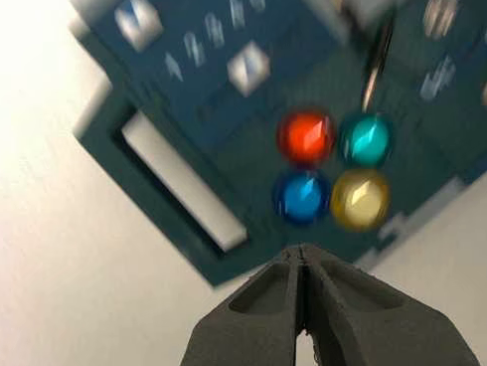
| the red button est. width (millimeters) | 30 |
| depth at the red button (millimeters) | 232 |
